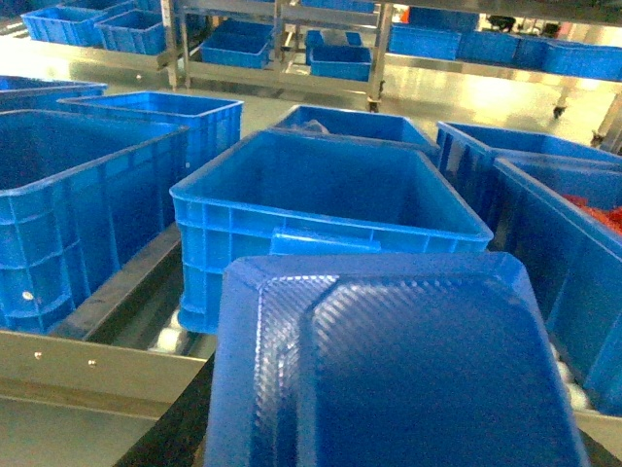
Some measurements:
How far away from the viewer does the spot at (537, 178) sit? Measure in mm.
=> about 745 millimeters
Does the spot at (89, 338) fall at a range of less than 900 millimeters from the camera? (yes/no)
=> yes
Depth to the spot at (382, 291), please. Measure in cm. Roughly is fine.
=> about 8 centimeters
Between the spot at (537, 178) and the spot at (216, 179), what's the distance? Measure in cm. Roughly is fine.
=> about 61 centimeters
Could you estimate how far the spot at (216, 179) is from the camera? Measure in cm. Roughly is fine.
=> about 49 centimeters
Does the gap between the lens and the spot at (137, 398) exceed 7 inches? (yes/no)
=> yes
